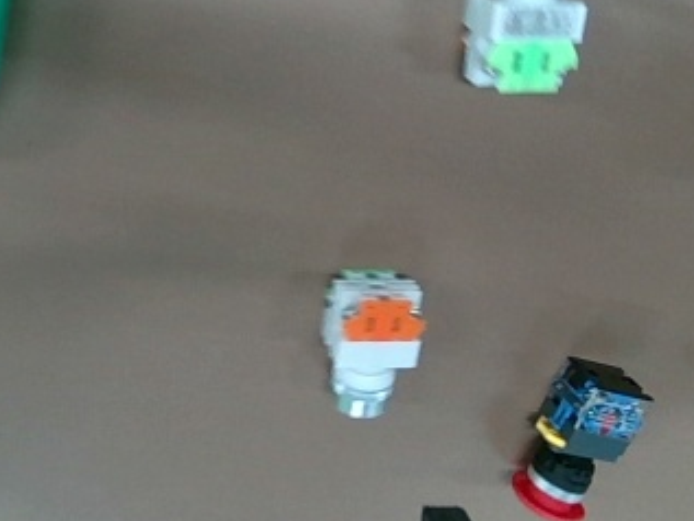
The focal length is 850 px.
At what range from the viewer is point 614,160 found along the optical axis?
1.293 ft

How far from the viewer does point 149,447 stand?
1.329 ft

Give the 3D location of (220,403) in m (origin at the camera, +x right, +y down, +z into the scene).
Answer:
(-0.061, 0.068, 0.403)

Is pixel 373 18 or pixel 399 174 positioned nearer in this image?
pixel 373 18

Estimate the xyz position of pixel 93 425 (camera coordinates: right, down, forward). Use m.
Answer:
(-0.119, 0.078, 0.391)

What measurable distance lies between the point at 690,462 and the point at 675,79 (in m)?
0.23

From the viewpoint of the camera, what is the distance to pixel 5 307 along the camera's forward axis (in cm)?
35.1

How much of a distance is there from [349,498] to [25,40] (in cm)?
28.1

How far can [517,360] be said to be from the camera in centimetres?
43.5

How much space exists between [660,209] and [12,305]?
0.30 metres

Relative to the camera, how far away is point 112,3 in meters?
0.30

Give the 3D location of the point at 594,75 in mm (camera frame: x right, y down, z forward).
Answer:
(103, -79, 371)

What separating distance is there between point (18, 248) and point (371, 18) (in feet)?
0.56

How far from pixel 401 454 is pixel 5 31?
0.28 m

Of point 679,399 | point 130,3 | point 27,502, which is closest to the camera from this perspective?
point 130,3

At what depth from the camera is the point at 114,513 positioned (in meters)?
0.42

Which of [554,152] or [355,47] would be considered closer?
[355,47]

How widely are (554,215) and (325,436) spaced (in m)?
0.15

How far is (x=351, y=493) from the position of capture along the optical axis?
0.45 m

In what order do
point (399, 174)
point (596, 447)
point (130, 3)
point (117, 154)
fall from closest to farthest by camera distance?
point (130, 3) → point (117, 154) → point (399, 174) → point (596, 447)

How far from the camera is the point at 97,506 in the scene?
0.41m

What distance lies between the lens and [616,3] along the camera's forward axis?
358 mm
